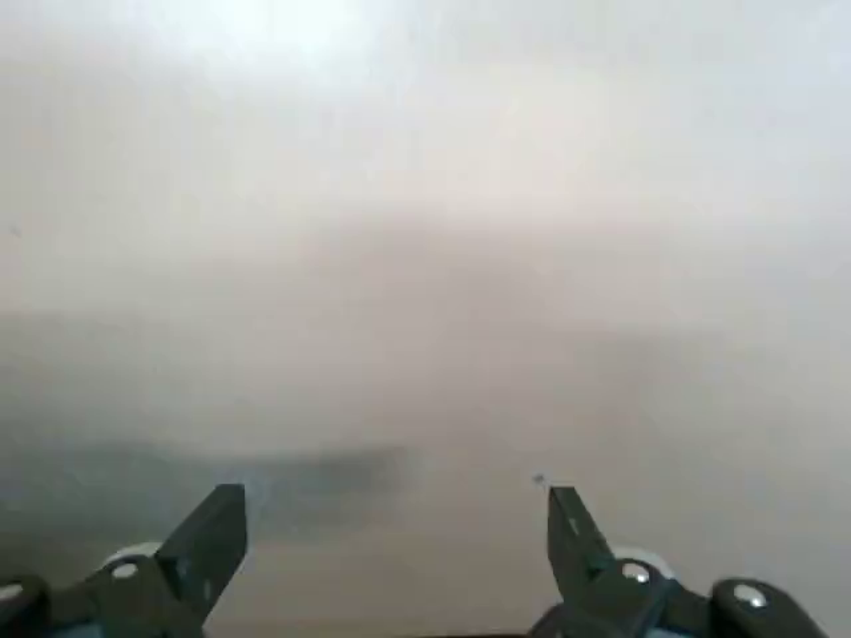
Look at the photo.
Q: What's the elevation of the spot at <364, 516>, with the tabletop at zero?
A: Approximately 0.0 inches.
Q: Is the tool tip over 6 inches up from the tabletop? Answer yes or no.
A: No.
